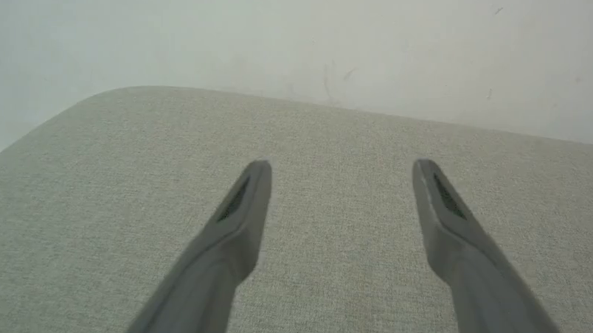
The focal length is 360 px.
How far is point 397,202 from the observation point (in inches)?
11.58

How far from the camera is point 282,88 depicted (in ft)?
2.055

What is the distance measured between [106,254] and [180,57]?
44.9 cm

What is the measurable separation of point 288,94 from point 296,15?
0.140 meters

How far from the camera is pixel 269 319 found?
222 millimetres

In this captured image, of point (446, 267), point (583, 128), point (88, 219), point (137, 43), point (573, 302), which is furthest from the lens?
point (137, 43)

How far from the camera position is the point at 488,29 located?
476mm

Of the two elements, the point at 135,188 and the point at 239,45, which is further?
the point at 239,45

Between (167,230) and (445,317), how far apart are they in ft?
0.632

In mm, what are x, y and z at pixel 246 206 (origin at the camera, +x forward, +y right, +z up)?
(87, -11, -9)

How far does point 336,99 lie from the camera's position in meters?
0.613

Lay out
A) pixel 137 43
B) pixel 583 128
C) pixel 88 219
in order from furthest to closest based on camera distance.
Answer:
pixel 137 43, pixel 583 128, pixel 88 219

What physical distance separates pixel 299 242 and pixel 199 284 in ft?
0.642

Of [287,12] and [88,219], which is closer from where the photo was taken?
[88,219]

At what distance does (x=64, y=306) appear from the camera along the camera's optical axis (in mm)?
239

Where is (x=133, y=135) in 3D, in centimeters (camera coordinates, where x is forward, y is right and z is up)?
(39.1, -16.1, 3.3)

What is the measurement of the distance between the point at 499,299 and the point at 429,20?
51.6cm

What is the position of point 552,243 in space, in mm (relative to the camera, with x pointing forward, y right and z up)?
(253, 190, -59)

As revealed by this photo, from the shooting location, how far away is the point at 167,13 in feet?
1.938

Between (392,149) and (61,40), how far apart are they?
24.73 inches

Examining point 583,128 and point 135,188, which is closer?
point 135,188

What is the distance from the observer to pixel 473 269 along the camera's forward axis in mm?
66

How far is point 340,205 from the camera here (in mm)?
292
